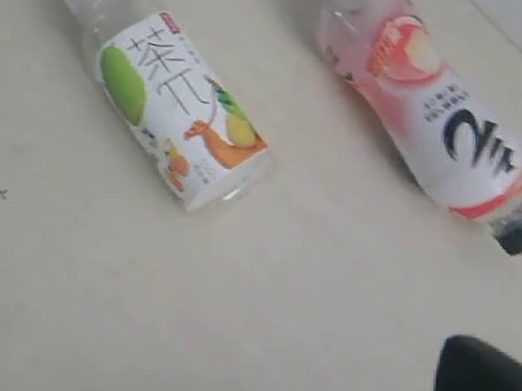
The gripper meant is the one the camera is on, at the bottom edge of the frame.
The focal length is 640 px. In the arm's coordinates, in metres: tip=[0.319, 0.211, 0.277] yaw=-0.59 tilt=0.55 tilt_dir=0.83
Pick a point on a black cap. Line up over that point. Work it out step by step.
Black cap: pixel (520, 231)
Spot straight below the gripper: (134, 339)
Error right in the image: about 0.253 m
Error up in the image: about 0.074 m
Image right, in the arm's axes = (cos(yaw), sin(yaw)) = (cos(-0.59), sin(-0.59)) = (0.831, -0.556)
Image up, in the arm's axes = (-sin(yaw), cos(yaw)) = (0.556, 0.831)
Move = error right * image right + error up * image up = 0.253 * (0.831, -0.556) + 0.074 * (0.556, 0.831) = (0.251, -0.079) m
Goal = tip + move = (0.319, 0.211) + (0.251, -0.079) = (0.570, 0.132) m
Distance to move = sqrt(0.251^2 + (-0.079)^2) = 0.263 m
Lined up already (within 0.02 m)? 0.263 >= 0.02, so no
